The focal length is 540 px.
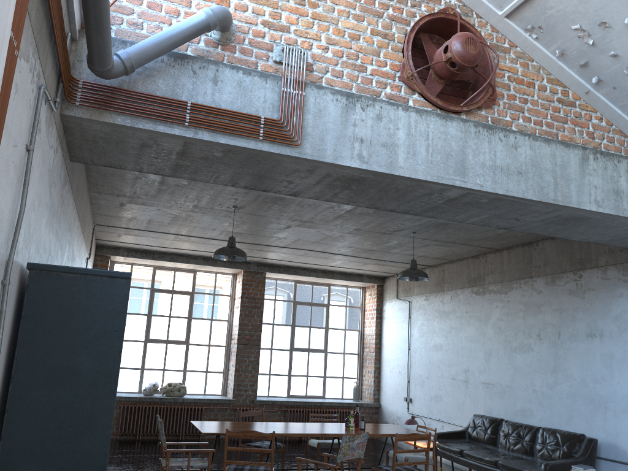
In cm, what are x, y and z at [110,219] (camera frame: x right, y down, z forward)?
(-340, -27, 907)

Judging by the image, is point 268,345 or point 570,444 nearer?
point 570,444

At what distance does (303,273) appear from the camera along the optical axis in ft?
42.6

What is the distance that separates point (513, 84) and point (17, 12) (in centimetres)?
468

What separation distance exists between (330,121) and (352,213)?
340cm

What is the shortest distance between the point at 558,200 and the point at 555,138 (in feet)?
2.34

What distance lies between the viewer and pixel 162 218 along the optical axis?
8.81 meters

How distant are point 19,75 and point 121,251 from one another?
9.71 m

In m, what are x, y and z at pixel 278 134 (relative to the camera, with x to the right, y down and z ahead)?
(-0.28, -0.80, 4.32)

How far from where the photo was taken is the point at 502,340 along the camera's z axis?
9.30 m

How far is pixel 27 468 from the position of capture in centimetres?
290

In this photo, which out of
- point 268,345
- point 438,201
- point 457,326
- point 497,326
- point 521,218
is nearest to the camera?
point 438,201

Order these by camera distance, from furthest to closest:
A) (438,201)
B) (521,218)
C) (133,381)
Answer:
(133,381)
(521,218)
(438,201)

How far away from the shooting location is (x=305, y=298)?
544 inches

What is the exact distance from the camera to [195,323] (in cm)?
1277

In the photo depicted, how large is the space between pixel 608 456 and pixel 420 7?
6.11m

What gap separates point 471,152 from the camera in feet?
16.4

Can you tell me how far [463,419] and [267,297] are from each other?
5540mm

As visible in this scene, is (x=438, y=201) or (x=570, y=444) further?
(x=570, y=444)

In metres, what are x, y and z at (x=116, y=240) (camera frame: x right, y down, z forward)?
(-3.96, 0.10, 10.91)

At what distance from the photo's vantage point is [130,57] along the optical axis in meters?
3.81

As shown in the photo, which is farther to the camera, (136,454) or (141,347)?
(141,347)

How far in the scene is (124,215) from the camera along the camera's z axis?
8753 millimetres
